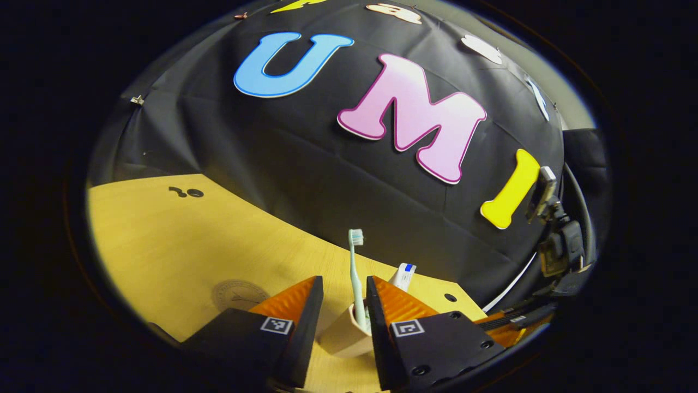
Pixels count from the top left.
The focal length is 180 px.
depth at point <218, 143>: 0.396m
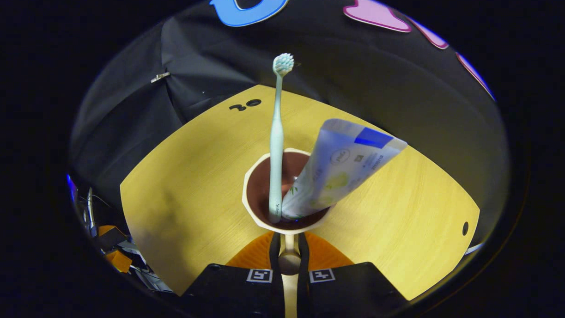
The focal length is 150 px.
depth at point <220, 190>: 0.275m
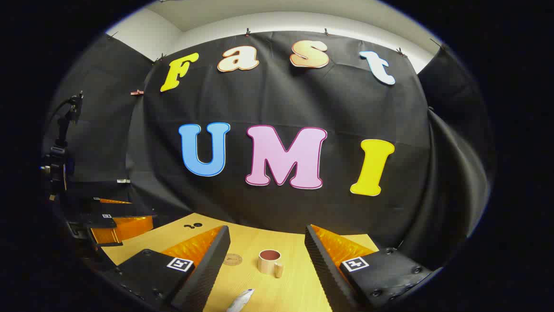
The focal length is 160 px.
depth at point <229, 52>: 0.664m
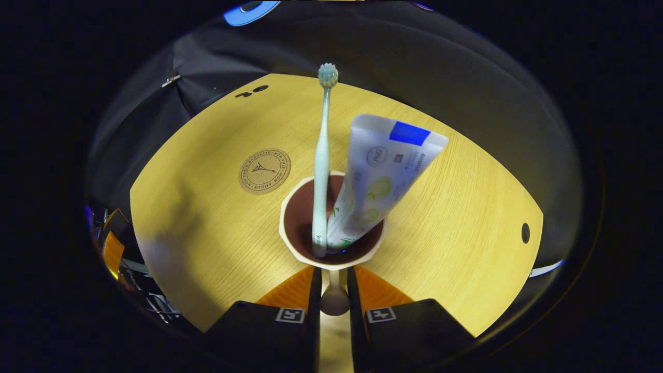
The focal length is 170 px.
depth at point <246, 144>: 0.281m
